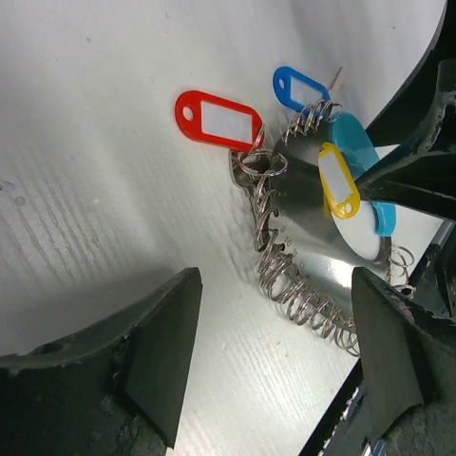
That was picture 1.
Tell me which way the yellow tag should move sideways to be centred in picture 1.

Left.

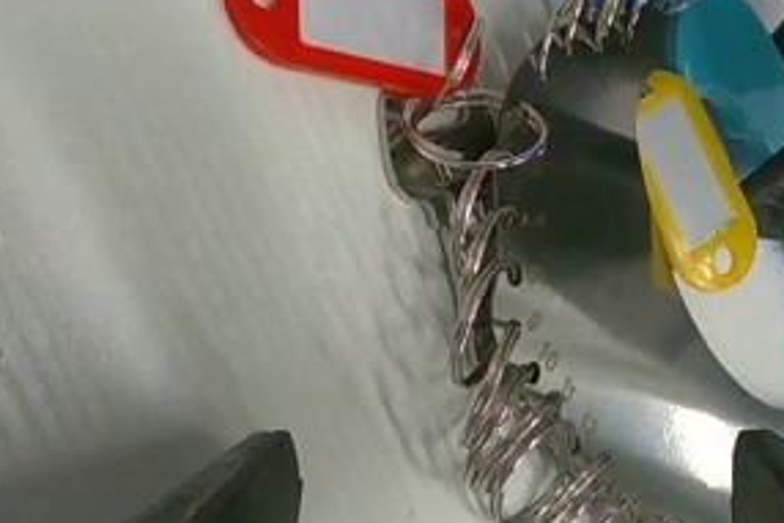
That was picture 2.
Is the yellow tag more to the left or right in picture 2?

Right.

